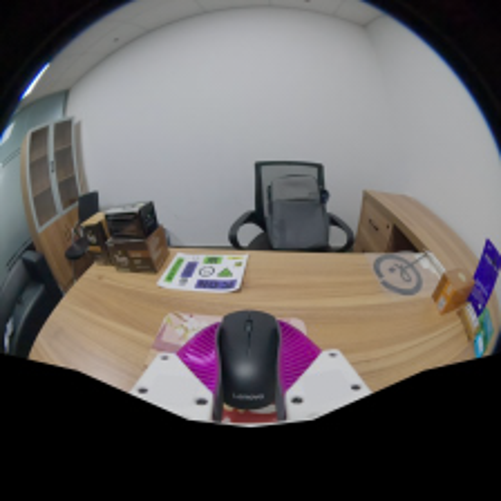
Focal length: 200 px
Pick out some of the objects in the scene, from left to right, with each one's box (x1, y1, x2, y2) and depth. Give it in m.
- brown cardboard box: [81, 212, 112, 264], 0.414 m
- black box: [105, 201, 159, 239], 0.387 m
- brown cardboard box: [107, 226, 168, 273], 0.431 m
- pink floral mouse pad: [145, 311, 306, 425], 0.319 m
- white paper sheet: [157, 253, 248, 293], 0.454 m
- black office chair: [228, 161, 353, 253], 1.108 m
- gray backpack: [266, 174, 329, 250], 0.989 m
- wooden cabinet: [353, 192, 418, 253], 0.912 m

